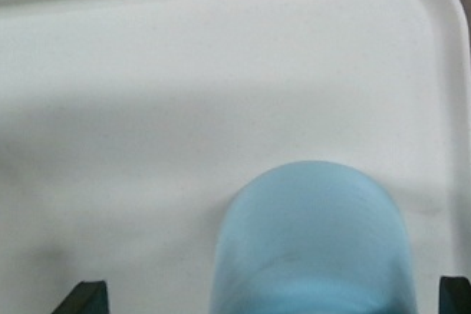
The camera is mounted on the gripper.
**Question:** Which way should I jog the tool to line it up with the tray seen at 322,30, left or right?
a. right
b. left
**Answer:** a. right

**Question:** If the gripper were to line up with the upright blue cup seen at 315,296, would it shift left or right?
a. right
b. left
**Answer:** a. right

**Question:** What forward advance puts the fingertips level with the tray seen at 322,30?
a. 5.4 cm
b. 3.0 cm
**Answer:** a. 5.4 cm

